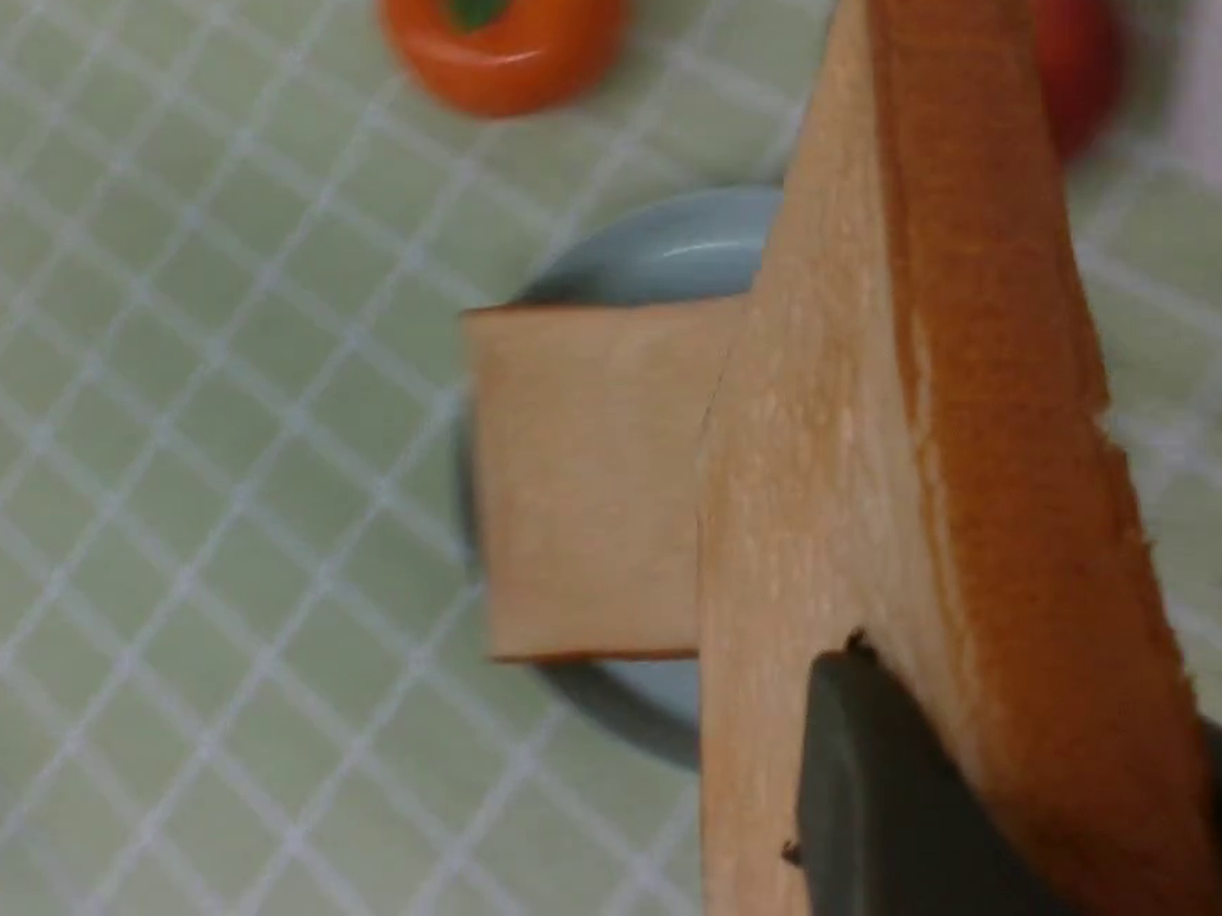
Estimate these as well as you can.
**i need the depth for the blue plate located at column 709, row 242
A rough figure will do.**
~42 centimeters

